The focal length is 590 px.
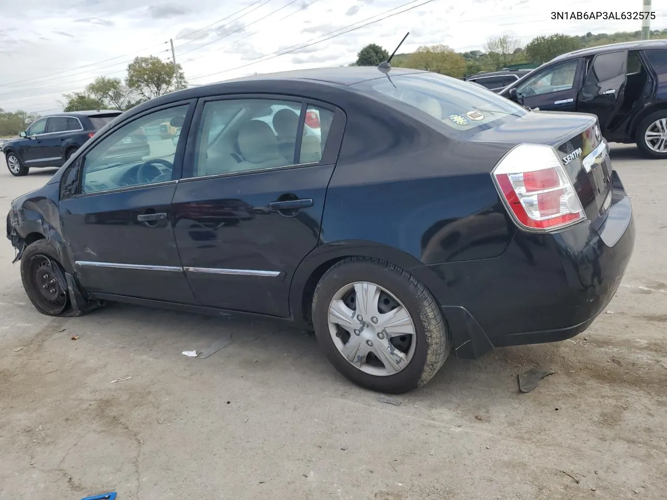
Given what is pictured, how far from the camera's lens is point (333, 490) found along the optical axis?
2.48 m

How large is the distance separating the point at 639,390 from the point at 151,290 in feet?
9.77

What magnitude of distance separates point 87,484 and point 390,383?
4.96 feet

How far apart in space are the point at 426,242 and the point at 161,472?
1.61m

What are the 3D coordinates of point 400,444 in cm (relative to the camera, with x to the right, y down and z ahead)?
(31, 90, 274)

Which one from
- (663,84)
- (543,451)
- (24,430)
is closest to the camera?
(543,451)

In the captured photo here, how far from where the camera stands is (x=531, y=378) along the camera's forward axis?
3.20m

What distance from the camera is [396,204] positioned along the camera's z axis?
9.34 ft

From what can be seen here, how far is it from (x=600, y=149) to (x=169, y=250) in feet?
8.58

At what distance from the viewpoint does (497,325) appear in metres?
2.78

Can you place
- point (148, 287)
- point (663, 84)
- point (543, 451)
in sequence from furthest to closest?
point (663, 84) > point (148, 287) > point (543, 451)

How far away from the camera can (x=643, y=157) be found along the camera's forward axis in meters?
9.50

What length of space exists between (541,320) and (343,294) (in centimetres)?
99

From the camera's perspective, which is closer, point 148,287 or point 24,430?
point 24,430

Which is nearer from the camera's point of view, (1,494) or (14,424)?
(1,494)

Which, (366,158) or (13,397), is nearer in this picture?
(366,158)

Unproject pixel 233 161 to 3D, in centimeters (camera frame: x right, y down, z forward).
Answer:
(-59, -52, 349)

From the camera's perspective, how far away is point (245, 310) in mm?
3602

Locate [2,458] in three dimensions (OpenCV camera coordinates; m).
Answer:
(-1.63, 1.02, 2.92)

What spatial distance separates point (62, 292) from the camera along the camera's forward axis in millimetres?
4695

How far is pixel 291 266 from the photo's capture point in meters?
3.26

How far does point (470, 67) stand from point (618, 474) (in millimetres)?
61295

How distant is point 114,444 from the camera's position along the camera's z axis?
2.96 metres
